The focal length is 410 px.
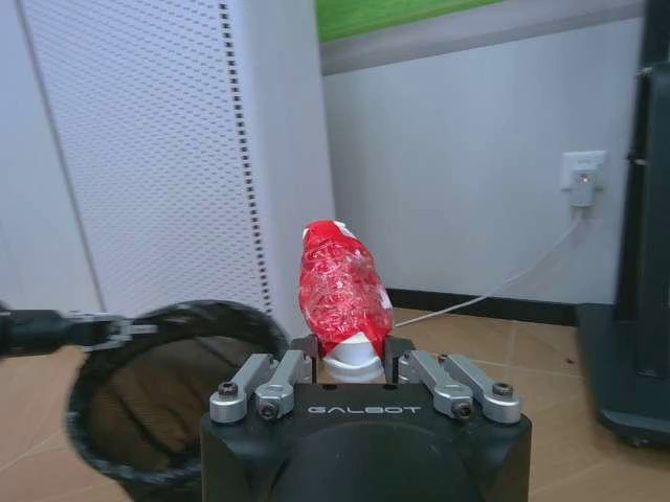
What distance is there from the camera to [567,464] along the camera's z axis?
0.640 metres

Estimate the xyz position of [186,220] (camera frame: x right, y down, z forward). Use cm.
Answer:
(-28.7, -7.0, 82.1)

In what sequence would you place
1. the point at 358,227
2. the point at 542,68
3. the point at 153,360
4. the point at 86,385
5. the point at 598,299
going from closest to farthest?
the point at 86,385 < the point at 153,360 < the point at 542,68 < the point at 598,299 < the point at 358,227

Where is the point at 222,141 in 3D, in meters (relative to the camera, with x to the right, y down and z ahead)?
(-0.191, -0.201, 0.724)

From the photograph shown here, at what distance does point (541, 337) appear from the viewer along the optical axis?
100.7 centimetres

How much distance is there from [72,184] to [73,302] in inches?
15.14

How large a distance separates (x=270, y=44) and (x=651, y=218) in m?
0.704

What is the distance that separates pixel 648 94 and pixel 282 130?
2.183 feet

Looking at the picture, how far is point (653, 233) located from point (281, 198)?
63.1cm

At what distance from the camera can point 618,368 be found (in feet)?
2.352

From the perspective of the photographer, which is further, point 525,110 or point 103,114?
point 525,110

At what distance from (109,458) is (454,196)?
94.5 cm

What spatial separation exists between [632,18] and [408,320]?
841 mm

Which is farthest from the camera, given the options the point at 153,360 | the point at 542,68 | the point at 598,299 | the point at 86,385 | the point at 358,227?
the point at 358,227

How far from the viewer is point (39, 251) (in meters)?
1.176

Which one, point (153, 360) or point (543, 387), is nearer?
point (153, 360)

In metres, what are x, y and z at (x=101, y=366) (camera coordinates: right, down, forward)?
(-0.260, 0.126, 0.461)

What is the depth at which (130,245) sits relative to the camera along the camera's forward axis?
3.043 ft

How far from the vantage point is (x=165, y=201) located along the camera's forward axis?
83.2 centimetres

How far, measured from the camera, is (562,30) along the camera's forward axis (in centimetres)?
87.6

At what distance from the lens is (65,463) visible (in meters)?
0.754

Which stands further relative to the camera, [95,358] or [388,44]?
[388,44]

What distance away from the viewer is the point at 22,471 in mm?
747
